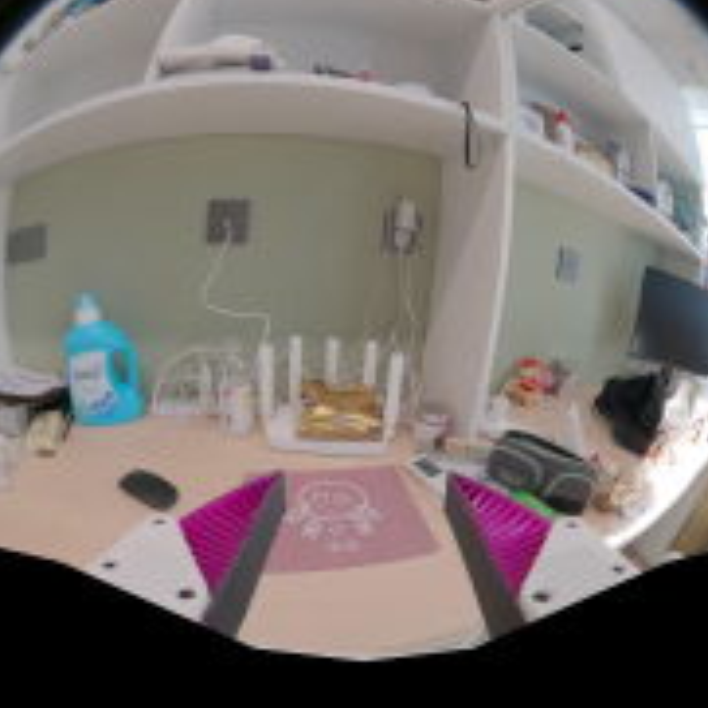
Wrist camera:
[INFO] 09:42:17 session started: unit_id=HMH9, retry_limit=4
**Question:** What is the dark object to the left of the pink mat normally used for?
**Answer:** Moving a computer's pointer

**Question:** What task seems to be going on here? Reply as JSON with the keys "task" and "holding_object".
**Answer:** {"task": "unclear, an open gripper is held over a desk", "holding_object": false}

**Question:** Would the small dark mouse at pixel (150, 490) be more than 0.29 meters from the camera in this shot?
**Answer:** Yep

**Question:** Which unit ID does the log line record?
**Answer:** The log line records the unit ID HMH9.

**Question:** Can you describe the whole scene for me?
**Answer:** A gripper with two magenta-lined jaws reaches over a light wooden desk set against a green wall with white shelves. Various household and desk items are spread across the surface, with cables running from wall sockets. More shelves and a screen can be seen on the right.

